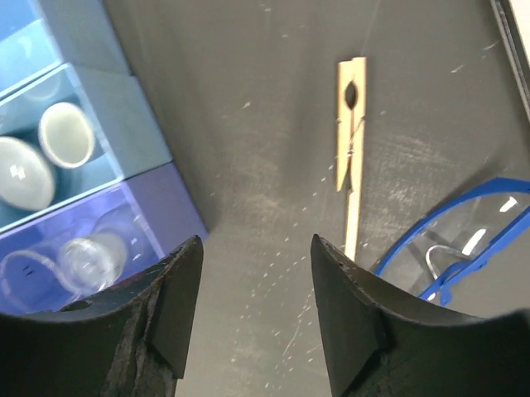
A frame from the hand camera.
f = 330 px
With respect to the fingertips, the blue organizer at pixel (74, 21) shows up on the left side of the frame.
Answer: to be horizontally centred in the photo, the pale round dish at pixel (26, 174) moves right.
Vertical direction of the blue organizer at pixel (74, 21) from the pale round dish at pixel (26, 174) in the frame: up
